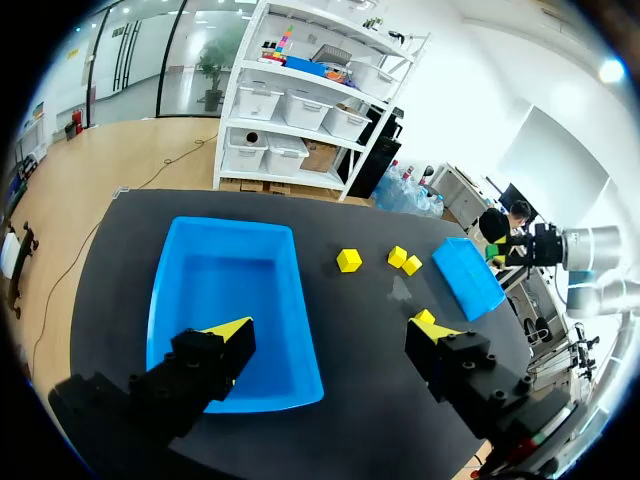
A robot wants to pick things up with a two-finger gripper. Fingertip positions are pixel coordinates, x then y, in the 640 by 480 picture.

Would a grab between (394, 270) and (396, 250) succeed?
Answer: Yes

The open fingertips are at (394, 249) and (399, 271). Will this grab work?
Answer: Yes

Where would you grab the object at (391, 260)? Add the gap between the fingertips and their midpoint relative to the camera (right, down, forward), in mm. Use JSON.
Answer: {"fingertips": [[386, 247], [396, 270]], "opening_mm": 64, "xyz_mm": [135, 31, 447]}

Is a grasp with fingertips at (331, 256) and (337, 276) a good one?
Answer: No

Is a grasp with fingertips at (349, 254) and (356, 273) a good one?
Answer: Yes

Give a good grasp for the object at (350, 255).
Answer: [[328, 256], [364, 272]]

